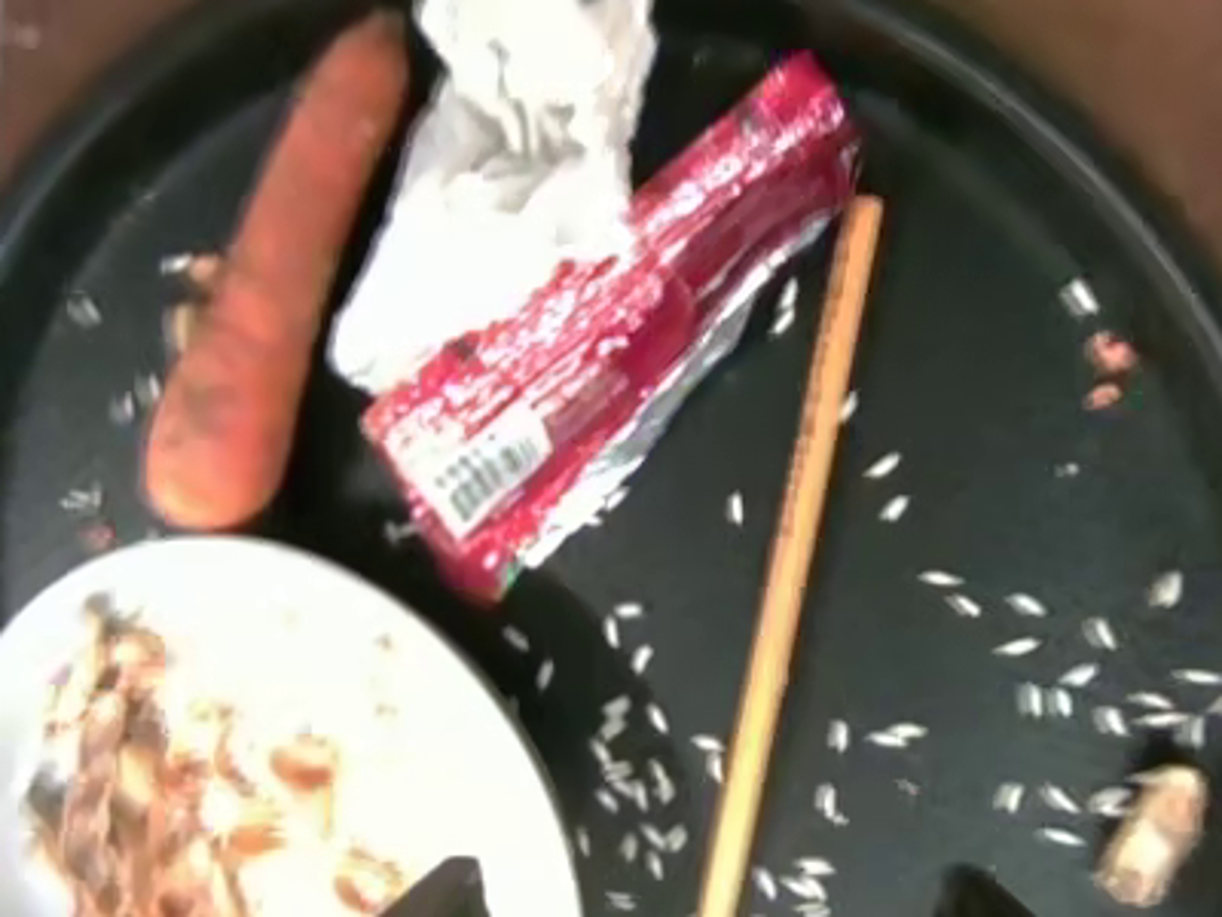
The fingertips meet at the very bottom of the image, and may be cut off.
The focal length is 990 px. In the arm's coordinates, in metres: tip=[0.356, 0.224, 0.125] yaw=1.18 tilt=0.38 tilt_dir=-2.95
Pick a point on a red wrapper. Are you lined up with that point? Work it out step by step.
Red wrapper: at (514, 432)
Spot straight below the gripper: (823, 634)
Gap right in the image ≈ -0.072 m
Gap up in the image ≈ 0.045 m
Image right, in the arm's axes = (cos(yaw), sin(yaw)) = (cos(1.18), sin(1.18)) = (0.381, 0.925)
Image up, in the arm's axes = (-sin(yaw), cos(yaw)) = (-0.925, 0.381)
Move = gap right × image right + gap up × image up = -0.072 × (0.381, 0.925) + 0.045 × (-0.925, 0.381) = (-0.069, -0.049) m
New position = tip + move = (0.356, 0.224) + (-0.069, -0.049) = (0.287, 0.175) m
Length of the move = √((-0.069)² + (-0.049)²) = 0.085 m
Lined up (within 0.02 m)? 0.085 ≥ 0.02, so no
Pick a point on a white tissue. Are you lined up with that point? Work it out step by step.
White tissue: at (508, 203)
Spot straight below the gripper: (823, 634)
Gap right in the image ≈ -0.064 m
Gap up in the image ≈ 0.093 m
Image right, in the arm's axes = (cos(yaw), sin(yaw)) = (cos(1.18), sin(1.18)) = (0.381, 0.925)
Image up, in the arm's axes = (-sin(yaw), cos(yaw)) = (-0.925, 0.381)
Move = gap right × image right + gap up × image up = -0.064 × (0.381, 0.925) + 0.093 × (-0.925, 0.381) = (-0.110, -0.024) m
New position = tip + move = (0.356, 0.224) + (-0.110, -0.024) = (0.246, 0.200) m
Length of the move = √((-0.110)² + (-0.024)²) = 0.113 m
Lined up (within 0.02 m)? 0.113 ≥ 0.02, so no
